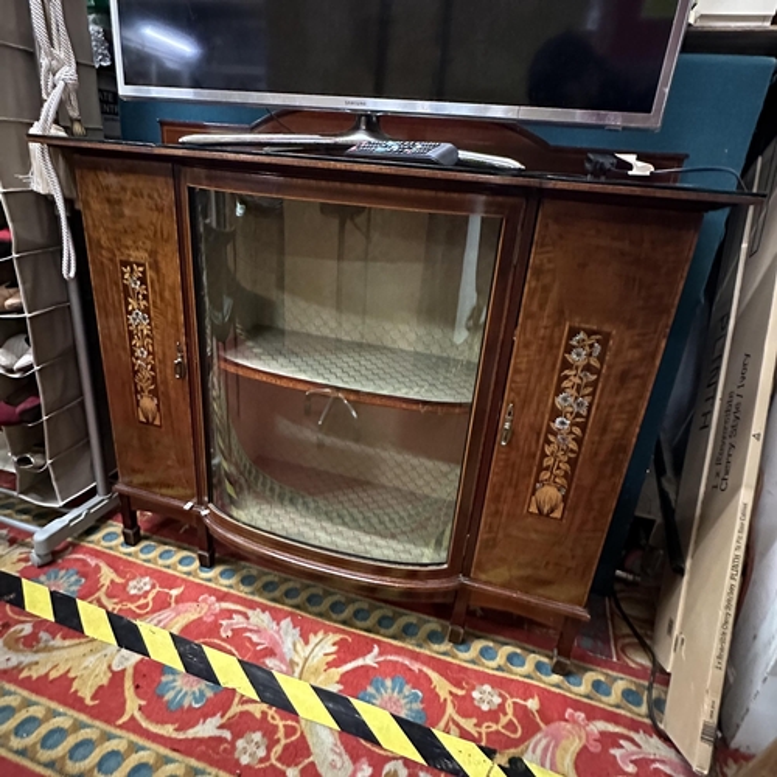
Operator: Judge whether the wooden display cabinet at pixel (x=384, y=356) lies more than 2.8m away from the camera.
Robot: no
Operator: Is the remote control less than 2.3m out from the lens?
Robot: yes
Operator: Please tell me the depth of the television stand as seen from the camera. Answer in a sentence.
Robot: The television stand sits about 1.23m away.
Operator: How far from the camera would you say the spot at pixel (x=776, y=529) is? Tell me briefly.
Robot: 1.18m from the camera.
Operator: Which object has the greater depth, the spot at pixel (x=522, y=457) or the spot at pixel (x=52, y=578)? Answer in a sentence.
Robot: The spot at pixel (x=52, y=578) is further.
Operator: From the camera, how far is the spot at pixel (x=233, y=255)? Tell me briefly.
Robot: Close to 1.28m.
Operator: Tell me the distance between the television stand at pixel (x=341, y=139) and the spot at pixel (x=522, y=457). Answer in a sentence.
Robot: It's about 0.64m.
